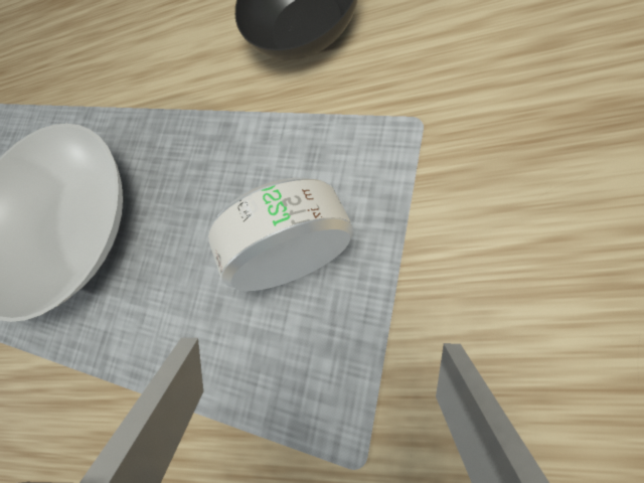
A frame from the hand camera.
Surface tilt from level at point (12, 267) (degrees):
34
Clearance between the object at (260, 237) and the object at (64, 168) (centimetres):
10
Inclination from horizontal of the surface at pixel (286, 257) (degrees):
90
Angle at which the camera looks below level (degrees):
69
